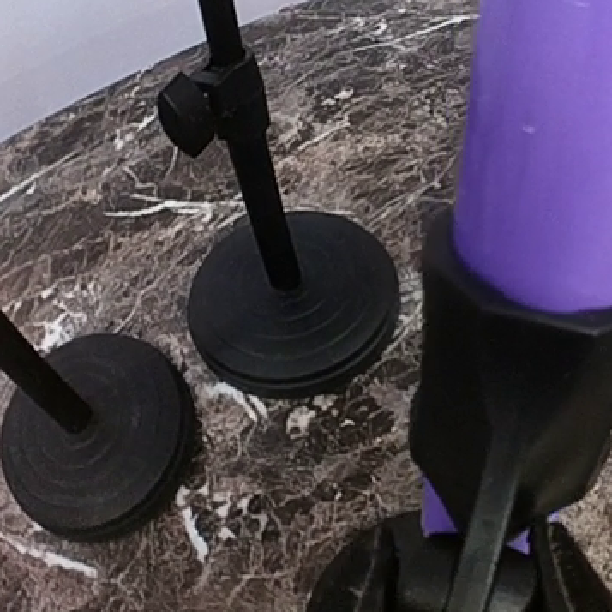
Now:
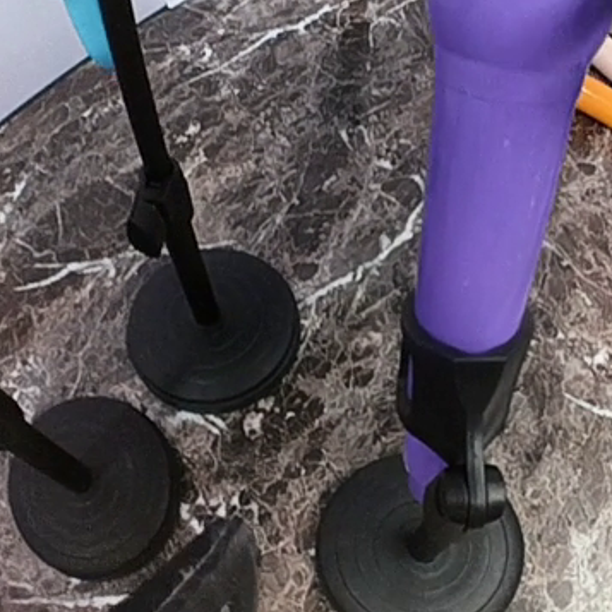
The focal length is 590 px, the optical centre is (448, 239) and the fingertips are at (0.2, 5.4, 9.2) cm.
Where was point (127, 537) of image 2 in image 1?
[100, 500]
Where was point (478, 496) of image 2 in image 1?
[468, 601]
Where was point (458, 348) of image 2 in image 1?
[503, 292]
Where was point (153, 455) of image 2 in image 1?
[165, 419]
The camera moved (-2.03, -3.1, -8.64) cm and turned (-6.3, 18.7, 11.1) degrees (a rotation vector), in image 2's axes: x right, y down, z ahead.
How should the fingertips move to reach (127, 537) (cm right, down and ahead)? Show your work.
Match in image 1: (100, 500)
Lens distortion: noticeable, but triangulation still works here
Corrected for the turn = (100, 500) rotated by (6.3, -18.7, -11.1) degrees = (-127, 582)
Disparity in x = -127 - 127 = -254 px
Pixels from centre = -127 - 448 = -575 px
Depth = (focal length * move right - pixels from centre * move ahead) / disparity = (590 * (-2.03) - (-575) * (-8.64)) / (-254) = (-1197.7 - 4968) / (-254) = -6165.7 / (-254) = 24.3 cm
Right of the camera: about -16.4 cm
Down from the camera: about 15.2 cm
Offset = (right, down, depth) - fingertips = (-16.4, 15.2, 24.3) - (0.2, 5.4, 9.2) = (-16.6, 9.8, 15.1) cm
Between the fingers? no
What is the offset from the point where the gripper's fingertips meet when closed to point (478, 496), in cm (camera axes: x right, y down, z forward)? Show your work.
Match in image 1: (468, 601)
Lens distortion: noticeable, but triangulation still works here
Corrected for the turn = (468, 601) rotated by (6.3, -18.7, -11.1) degrees = (339, 532)
Disparity in x = 339 - 478 = -139 px
Pixels from centre = 339 - 448 = -109 px
Depth = (focal length * move right - pixels from centre * move ahead) / disparity = (590 * (-2.03) - (-109) * (-8.64)) / (-139) = (-1197.7 - 941.76) / (-139) = -2139.46 / (-139) = 15.4 cm
Right of the camera: about 0.8 cm
Down from the camera: about 7.2 cm
Offset = (right, down, depth) - fingertips = (0.8, 7.2, 15.4) - (0.2, 5.4, 9.2) = (0.6, 1.8, 6.2) cm
Between the fingers? no
